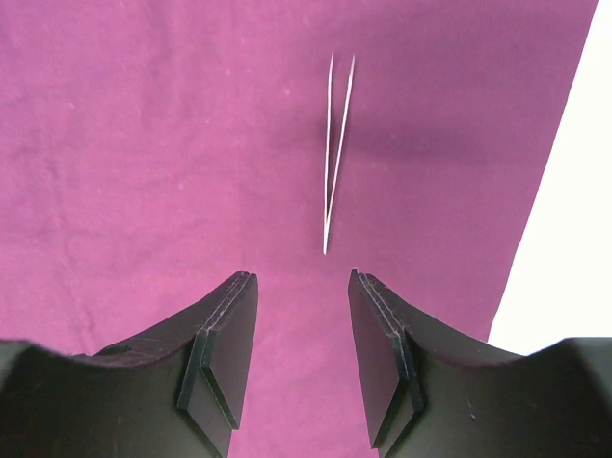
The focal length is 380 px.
whats closer to the camera pixel 470,283 or pixel 546,349
pixel 546,349

Estimate how far from the lens pixel 529,183 is.
22.7 cm

which of pixel 162,360 and pixel 44,71 does the camera see from farther away
pixel 44,71

